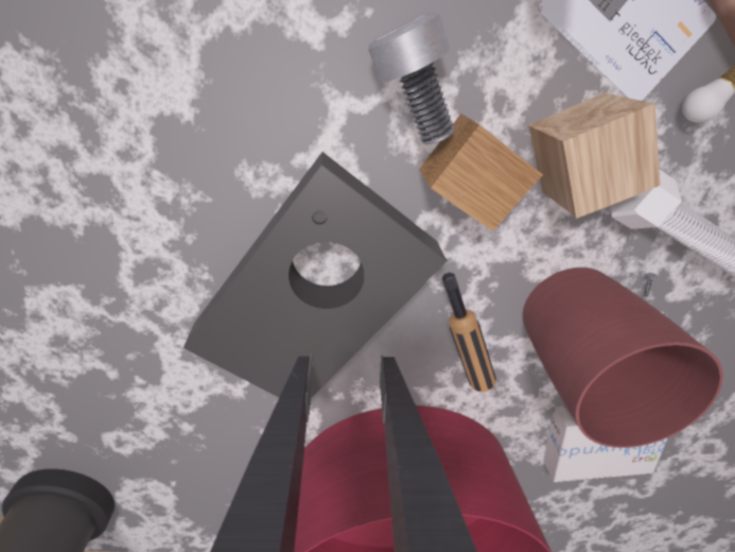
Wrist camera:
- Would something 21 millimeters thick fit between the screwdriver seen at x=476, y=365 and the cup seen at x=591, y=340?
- Yep
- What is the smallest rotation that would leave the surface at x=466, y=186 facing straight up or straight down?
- About 0 degrees
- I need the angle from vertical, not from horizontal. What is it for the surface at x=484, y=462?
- About 2 degrees
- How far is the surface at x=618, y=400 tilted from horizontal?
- About 88 degrees
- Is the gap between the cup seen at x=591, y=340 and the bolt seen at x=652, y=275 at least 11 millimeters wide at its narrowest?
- Yep
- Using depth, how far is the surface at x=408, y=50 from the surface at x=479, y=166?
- About 69 millimeters
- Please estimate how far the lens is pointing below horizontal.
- About 61 degrees
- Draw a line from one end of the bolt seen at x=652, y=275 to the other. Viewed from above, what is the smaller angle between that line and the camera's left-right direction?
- About 83 degrees
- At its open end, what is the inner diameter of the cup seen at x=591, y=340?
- About 77 millimeters
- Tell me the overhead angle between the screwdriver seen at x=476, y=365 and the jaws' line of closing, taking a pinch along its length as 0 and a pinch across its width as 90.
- About 67 degrees
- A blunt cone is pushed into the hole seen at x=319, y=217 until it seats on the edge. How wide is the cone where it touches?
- About 9 millimeters
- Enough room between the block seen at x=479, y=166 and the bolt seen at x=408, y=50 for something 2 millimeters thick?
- Yep
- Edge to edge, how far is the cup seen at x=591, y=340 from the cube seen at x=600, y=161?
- About 60 millimeters
